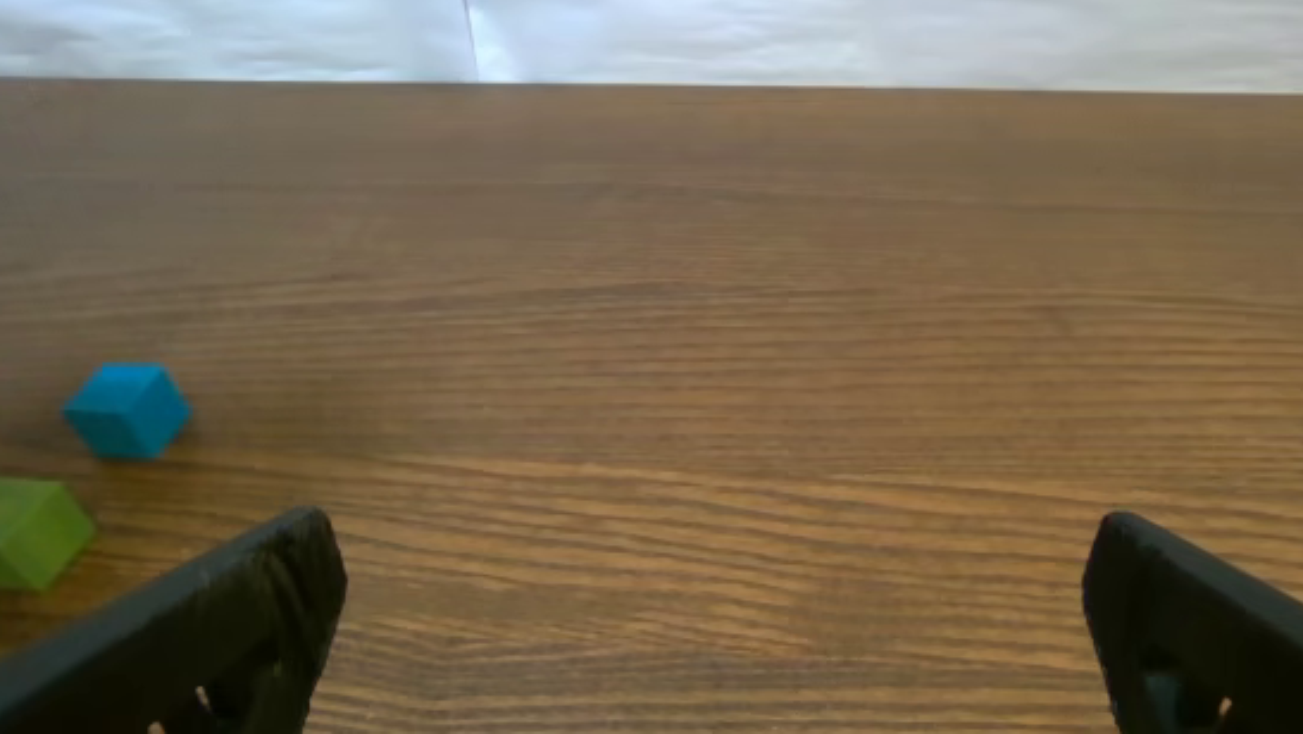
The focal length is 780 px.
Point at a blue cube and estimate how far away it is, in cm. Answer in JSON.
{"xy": [127, 411], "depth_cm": 29.9}
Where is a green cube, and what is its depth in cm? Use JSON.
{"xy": [17, 532], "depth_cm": 25.0}
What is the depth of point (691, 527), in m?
0.283
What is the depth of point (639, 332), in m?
0.371
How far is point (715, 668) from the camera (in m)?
0.241
